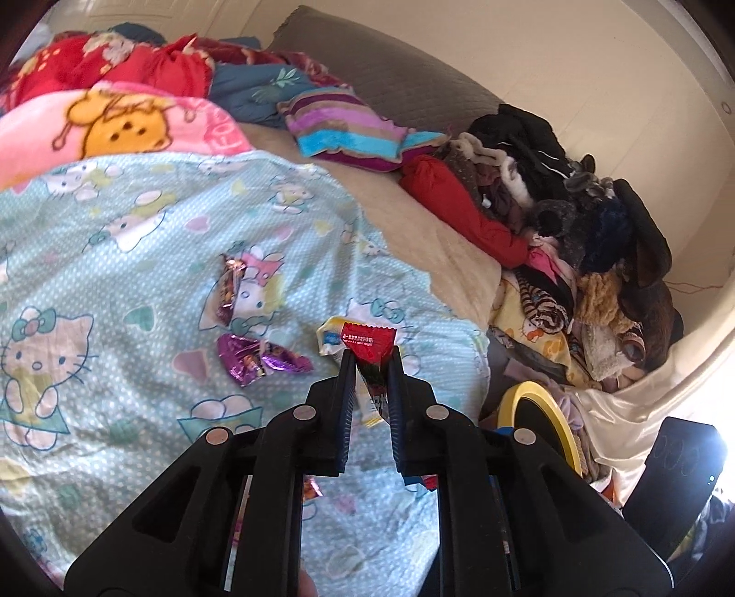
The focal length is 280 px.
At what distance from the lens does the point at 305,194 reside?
0.450 metres

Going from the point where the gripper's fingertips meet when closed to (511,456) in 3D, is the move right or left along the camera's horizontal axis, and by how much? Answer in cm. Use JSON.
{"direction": "right", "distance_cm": 3.9}

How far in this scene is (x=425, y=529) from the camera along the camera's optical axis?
18.1cm

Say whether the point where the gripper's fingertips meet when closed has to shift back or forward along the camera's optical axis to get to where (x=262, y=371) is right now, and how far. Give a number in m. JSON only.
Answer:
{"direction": "forward", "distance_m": 0.086}

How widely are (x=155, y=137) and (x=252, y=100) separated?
0.415 m

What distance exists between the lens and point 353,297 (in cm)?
34.7

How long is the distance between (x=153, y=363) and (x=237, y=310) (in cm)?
10.0

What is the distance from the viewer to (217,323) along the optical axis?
22.4 centimetres

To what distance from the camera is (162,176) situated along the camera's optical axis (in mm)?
286

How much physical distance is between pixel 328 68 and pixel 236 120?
3.911 ft

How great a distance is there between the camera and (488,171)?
0.860 metres

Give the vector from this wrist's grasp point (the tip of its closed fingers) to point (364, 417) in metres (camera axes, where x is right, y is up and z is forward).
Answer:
(-0.002, -0.072, 0.095)

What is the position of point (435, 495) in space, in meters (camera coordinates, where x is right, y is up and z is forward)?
(0.065, -0.192, 0.212)

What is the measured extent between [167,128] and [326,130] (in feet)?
1.235

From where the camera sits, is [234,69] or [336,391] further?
[234,69]

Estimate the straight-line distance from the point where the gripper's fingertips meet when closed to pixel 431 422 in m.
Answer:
0.060

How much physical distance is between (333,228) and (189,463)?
39.8cm

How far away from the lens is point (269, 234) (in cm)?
33.5

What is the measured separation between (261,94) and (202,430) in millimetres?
809

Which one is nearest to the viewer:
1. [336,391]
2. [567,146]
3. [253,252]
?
[336,391]

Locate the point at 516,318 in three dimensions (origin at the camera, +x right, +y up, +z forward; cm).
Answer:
(52.1, -8.8, 88.8)

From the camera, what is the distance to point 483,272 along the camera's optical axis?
2.376ft

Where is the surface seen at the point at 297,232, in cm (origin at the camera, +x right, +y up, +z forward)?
(-9.3, 8.0, 36.5)

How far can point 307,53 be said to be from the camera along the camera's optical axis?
1.329 meters

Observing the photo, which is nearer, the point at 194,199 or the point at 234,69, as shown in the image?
the point at 194,199

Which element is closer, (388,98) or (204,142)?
(204,142)

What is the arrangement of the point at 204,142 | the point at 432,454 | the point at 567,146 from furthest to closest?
1. the point at 567,146
2. the point at 204,142
3. the point at 432,454
